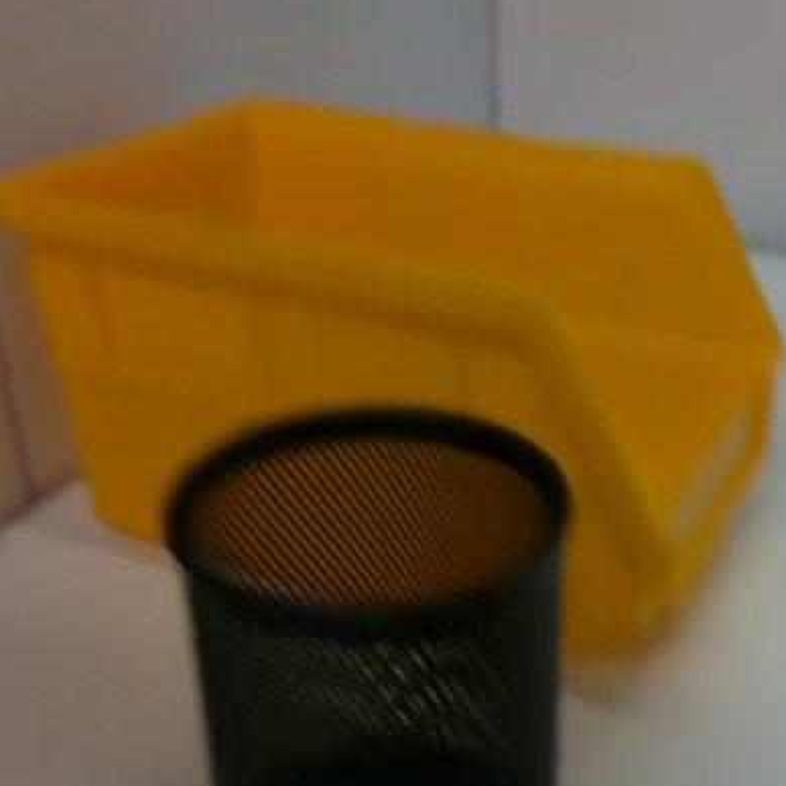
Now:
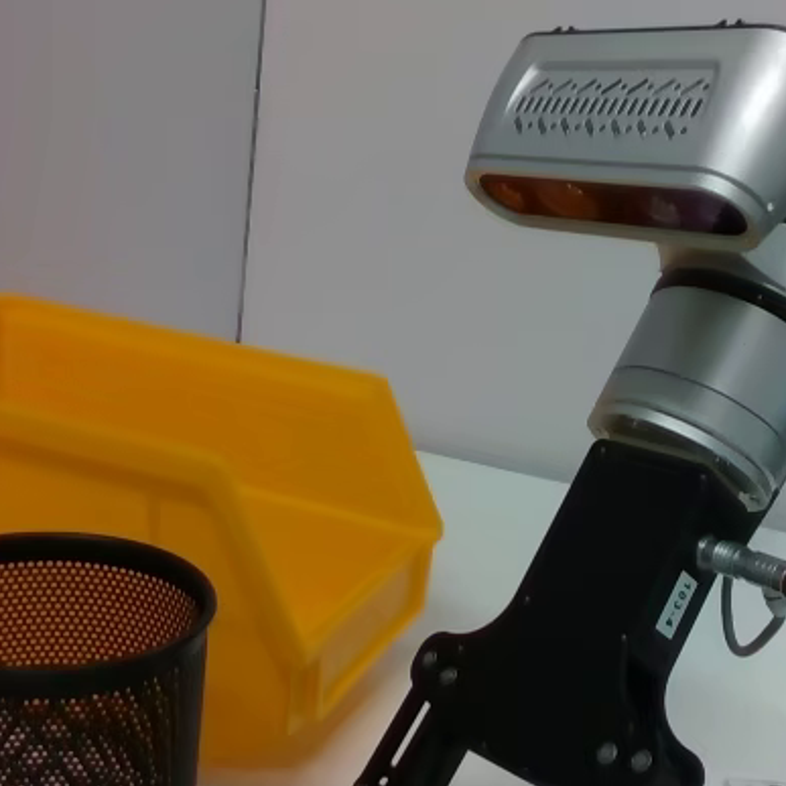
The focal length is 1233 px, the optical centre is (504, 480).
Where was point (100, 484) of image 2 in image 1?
[395, 334]
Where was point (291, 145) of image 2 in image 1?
out of view
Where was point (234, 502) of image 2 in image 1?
[563, 350]
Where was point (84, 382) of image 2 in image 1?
[348, 200]
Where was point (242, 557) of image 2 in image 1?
[575, 417]
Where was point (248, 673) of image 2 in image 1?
[586, 554]
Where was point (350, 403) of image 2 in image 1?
[668, 201]
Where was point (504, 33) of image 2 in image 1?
out of view
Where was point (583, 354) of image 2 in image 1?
out of view
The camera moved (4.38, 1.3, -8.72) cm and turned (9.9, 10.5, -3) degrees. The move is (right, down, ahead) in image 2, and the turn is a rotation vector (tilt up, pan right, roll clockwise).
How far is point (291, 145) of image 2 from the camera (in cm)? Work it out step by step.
Match in image 1: out of view, so can't triangulate
Depth ≈ 79.7 cm
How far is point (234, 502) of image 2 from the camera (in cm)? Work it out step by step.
Match in image 1: (563, 350)
Lens distortion: small
Without the rotation = (563, 350) rotated by (-9.9, -10.5, 3) degrees = (337, 561)
Shift in x = 337 - 234 = 103 px
Pixels from centre = 337 - 504 = -167 px
Depth = (focal length * move right - pixels from centre * move ahead) / shift = (1233 * 4.38 - (-167) * (-8.72)) / 103 = (5400.54 - 1456.24) / 103 = 3944.3 / 103 = 38.3 cm
